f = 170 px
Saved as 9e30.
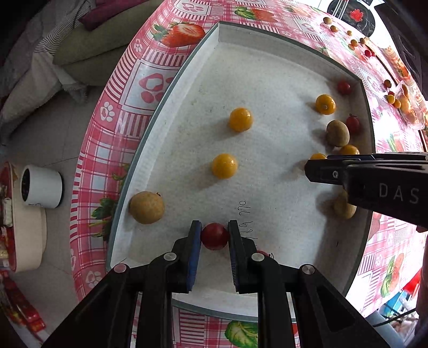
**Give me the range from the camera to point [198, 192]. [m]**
0.136

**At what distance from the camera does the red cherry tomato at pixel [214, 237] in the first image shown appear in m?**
0.111

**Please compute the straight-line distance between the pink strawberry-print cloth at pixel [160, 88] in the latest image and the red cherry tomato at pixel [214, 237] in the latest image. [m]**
0.159

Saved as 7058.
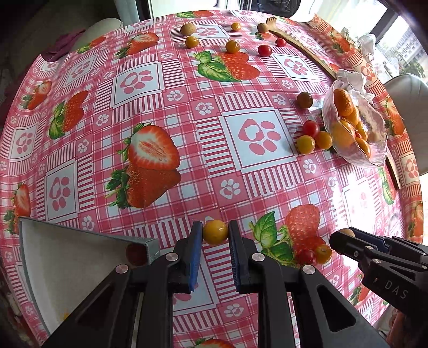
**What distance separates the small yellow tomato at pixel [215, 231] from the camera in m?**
0.116

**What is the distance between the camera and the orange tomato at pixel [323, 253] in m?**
0.133

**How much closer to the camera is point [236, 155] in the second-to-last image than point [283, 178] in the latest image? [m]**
0.023

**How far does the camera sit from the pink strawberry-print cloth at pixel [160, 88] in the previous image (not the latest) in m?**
0.153

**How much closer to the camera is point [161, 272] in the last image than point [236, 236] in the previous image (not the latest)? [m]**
0.035

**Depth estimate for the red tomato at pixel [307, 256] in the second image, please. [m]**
0.133

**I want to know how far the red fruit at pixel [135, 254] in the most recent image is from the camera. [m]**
0.132

